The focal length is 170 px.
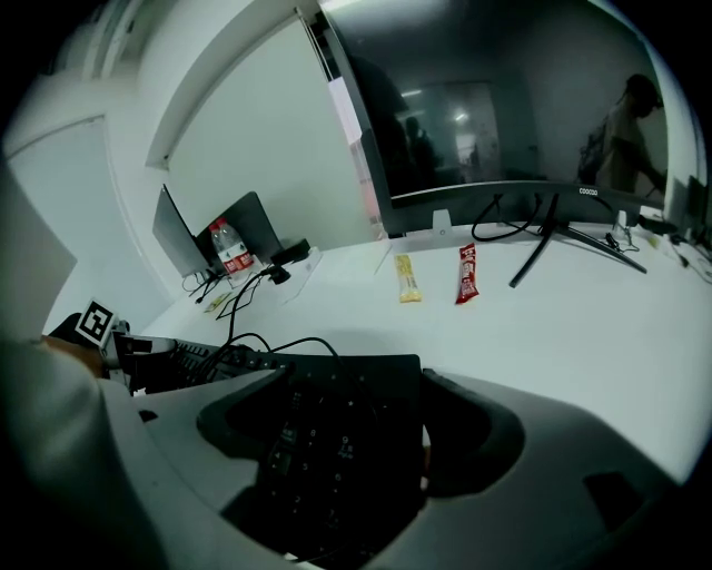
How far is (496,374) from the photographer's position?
3.82 inches

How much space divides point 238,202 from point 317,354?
56.5 centimetres

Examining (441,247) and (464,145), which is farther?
(441,247)

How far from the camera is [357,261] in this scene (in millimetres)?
350

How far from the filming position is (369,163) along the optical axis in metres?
0.301

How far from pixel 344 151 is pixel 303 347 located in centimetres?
59.4

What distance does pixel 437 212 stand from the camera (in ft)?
1.030

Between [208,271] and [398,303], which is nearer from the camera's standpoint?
[398,303]

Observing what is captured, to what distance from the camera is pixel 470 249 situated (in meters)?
0.238

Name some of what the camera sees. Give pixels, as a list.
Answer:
- keyboard [334, 429]

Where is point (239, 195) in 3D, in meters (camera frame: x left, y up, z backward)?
(0.561, 0.449, -0.656)

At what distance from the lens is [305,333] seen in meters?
0.207

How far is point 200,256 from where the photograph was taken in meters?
0.496

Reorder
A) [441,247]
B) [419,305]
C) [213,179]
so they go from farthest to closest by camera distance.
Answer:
[213,179]
[441,247]
[419,305]

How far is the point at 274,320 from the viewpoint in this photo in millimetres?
257

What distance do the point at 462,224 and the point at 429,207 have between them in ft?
0.261

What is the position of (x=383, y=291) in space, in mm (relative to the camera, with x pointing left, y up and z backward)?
(-38, -4, -233)

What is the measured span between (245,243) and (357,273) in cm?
50.0
